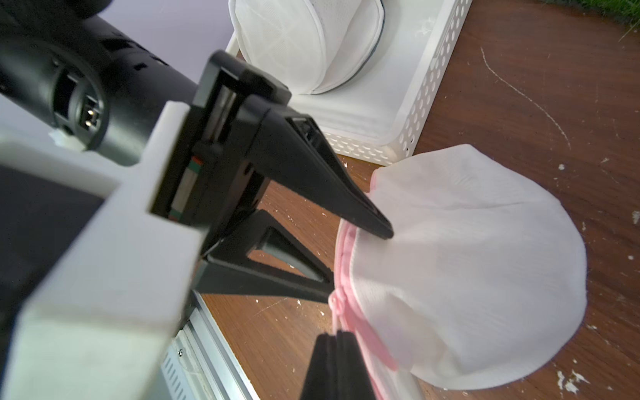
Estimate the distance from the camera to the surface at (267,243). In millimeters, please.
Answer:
~166mm
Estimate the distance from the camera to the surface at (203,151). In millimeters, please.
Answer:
~105mm
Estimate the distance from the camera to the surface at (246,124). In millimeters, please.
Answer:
~102mm
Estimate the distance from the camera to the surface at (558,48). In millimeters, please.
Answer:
~253mm
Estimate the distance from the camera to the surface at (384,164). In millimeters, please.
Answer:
~299mm
